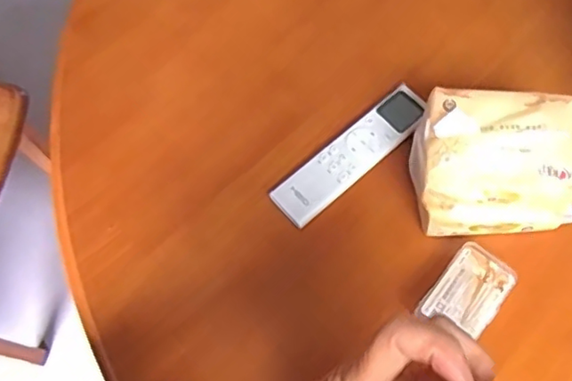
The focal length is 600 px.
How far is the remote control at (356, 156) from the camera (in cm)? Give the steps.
Edges: (282, 213), (420, 97)
Actual span across the line of sight ~ 17.2 cm
Span in the image = sqrt((420 - 282)**2 + (213 - 97)**2) = 180 px
Distance from the camera = focal length * actual span / span in the image = 600 * 17.2 / 180 = 57.3 cm
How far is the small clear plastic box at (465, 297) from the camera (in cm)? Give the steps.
Edges: (478, 244), (423, 317)
Actual span across the line of sight ~ 7.7 cm
Span in the image = sqrt((478 - 423)**2 + (317 - 244)**2) = 91 px
Distance from the camera = focal length * actual span / span in the image = 600 * 7.7 / 91 = 50.8 cm
